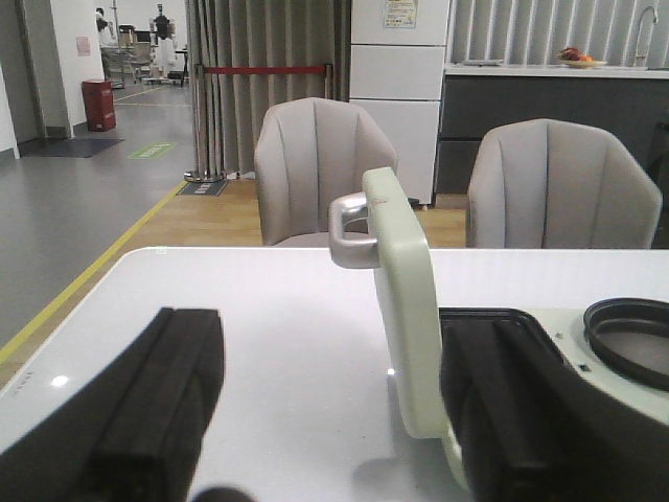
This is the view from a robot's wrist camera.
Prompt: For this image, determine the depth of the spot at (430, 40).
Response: The z-distance from the camera to the spot at (430, 40) is 3.08 m.

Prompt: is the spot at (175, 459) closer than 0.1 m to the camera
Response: yes

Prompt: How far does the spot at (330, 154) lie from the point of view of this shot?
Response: The camera is separated from the spot at (330, 154) by 1.77 m.

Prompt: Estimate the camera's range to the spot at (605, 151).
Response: The camera sees the spot at (605, 151) at a depth of 1.36 m.

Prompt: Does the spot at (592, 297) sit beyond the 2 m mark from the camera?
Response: no

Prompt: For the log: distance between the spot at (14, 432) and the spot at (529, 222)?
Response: Going straight from the spot at (14, 432) to the spot at (529, 222) covers 1.26 m.

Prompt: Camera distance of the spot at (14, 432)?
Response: The spot at (14, 432) has a depth from the camera of 0.51 m.

